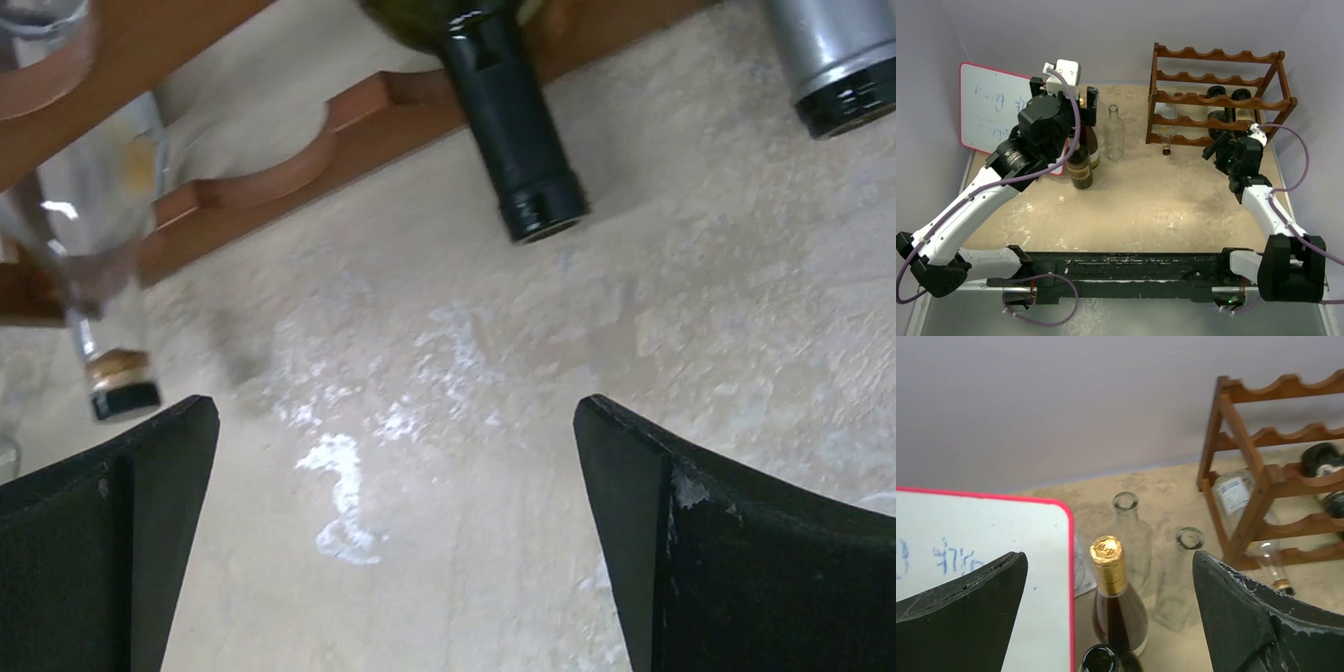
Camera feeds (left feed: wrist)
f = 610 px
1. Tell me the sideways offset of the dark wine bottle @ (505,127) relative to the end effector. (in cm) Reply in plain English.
With respect to the gripper tips, the lateral displacement of the dark wine bottle @ (505,127) is 3.6cm right.
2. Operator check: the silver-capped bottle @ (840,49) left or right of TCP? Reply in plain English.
To line up with the silver-capped bottle @ (840,49), the gripper must shift right.
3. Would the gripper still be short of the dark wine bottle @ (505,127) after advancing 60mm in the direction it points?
Yes
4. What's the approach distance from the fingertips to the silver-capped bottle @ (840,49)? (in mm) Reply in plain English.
In the gripper's forward direction, the gap from the tips to the silver-capped bottle @ (840,49) measures 85mm.
